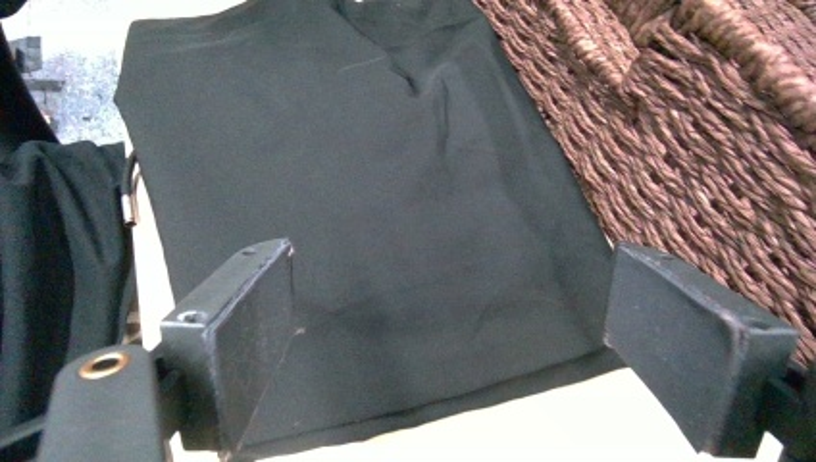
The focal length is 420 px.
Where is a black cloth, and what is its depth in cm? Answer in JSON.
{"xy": [335, 126], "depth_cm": 21.5}
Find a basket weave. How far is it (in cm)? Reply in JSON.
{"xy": [670, 81], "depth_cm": 16.3}
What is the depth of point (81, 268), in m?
0.267
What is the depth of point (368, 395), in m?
0.172
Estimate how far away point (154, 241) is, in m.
0.222
